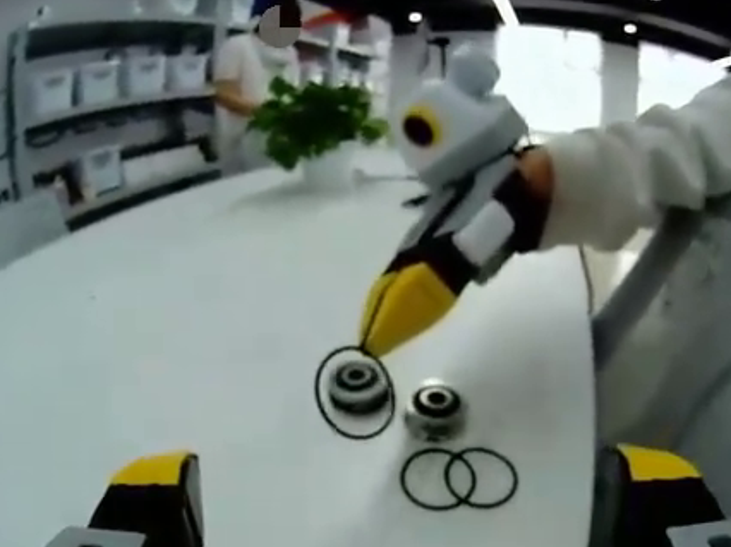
Depth-wise, the spot at pixel column 242, row 444 or the spot at pixel column 448, row 23: which comes first?
the spot at pixel column 242, row 444

Depth-wise, the spot at pixel column 664, row 398 or the spot at pixel column 157, row 16: which comes first?
the spot at pixel column 664, row 398

Depth-wise, the spot at pixel column 524, row 292 or the spot at pixel column 544, row 11: which comes first?
the spot at pixel column 524, row 292

I want to know how far the spot at pixel column 618, row 88 is from the camera. Round it. Don't use digits.
eleven feet

how far is the spot at pixel column 544, row 11 from the spot at pixel column 524, row 292 in real life
Round it. Don't use digits.
seventeen feet

